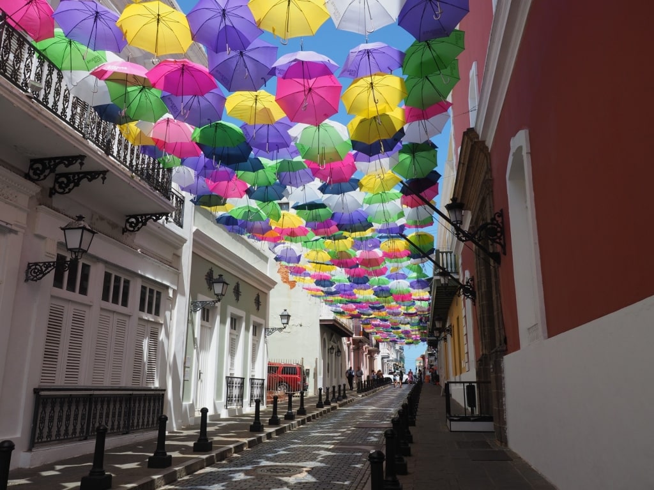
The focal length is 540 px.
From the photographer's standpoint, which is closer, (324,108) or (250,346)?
(324,108)

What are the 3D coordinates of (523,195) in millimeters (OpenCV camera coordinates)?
(3013, -759, 8352)

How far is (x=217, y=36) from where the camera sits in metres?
7.38

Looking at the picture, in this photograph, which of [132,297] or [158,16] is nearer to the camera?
[158,16]

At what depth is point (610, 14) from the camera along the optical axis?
3744 millimetres

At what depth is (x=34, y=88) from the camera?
321 inches

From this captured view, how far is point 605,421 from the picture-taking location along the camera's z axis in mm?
4109

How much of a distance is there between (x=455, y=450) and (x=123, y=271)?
7.44 meters

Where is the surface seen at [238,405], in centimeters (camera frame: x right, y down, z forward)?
(-299, 542, 1838)

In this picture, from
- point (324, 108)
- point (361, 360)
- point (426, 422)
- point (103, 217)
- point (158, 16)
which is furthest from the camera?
point (361, 360)

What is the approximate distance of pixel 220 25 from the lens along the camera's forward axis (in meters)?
7.30

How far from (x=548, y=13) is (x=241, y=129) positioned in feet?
19.0

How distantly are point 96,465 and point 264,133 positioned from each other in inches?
233

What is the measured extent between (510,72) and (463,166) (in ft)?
14.9

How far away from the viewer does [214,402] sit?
53.7ft

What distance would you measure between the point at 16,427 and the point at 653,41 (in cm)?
912

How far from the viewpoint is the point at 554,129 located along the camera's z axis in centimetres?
540

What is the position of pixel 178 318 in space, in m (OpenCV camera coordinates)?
(-3.80, 1.87, 13.93)

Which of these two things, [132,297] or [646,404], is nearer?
[646,404]

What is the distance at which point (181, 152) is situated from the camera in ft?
32.4

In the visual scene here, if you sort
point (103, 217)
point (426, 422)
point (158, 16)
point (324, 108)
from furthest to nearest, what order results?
1. point (426, 422)
2. point (103, 217)
3. point (324, 108)
4. point (158, 16)

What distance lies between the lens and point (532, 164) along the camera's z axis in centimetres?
653

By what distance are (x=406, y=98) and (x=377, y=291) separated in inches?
739
